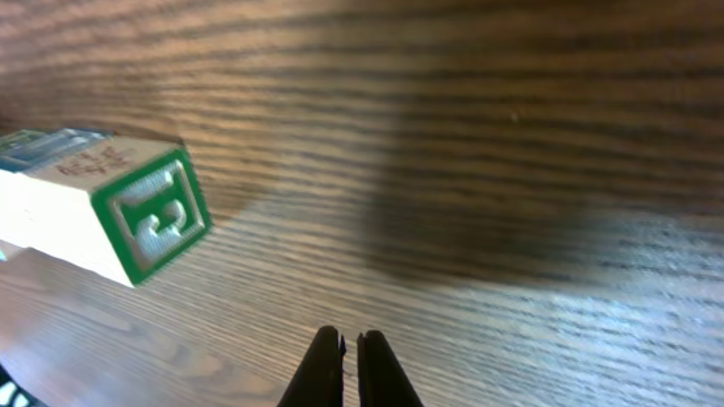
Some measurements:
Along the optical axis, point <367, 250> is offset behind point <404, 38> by 3.1 cm.
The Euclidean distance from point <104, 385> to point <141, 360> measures 11.0 cm.
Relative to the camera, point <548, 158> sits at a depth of 7.2 cm.
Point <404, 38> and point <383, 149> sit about 2.3 cm from each other.
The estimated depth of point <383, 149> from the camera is 8.8 cm.
